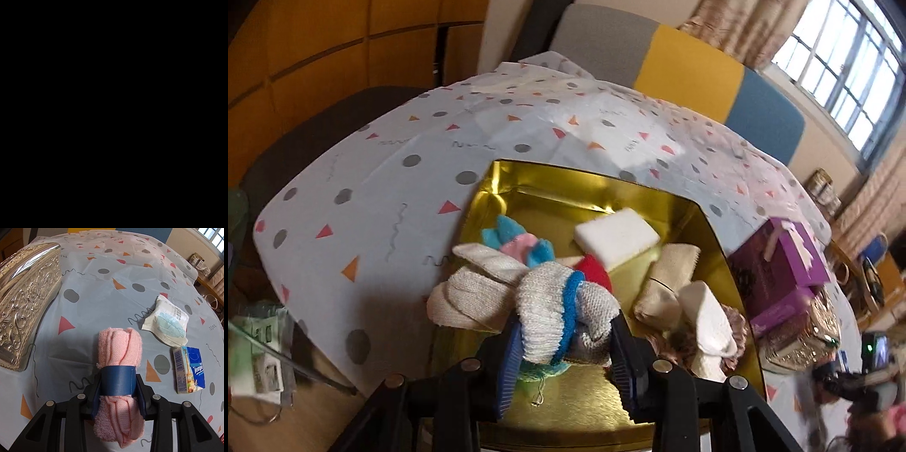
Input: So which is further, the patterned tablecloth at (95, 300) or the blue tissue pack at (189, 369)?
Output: the patterned tablecloth
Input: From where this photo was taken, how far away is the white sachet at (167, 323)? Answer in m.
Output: 0.145 m
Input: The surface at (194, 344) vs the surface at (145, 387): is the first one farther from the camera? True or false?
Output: true
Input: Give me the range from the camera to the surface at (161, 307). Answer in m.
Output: 0.164 m
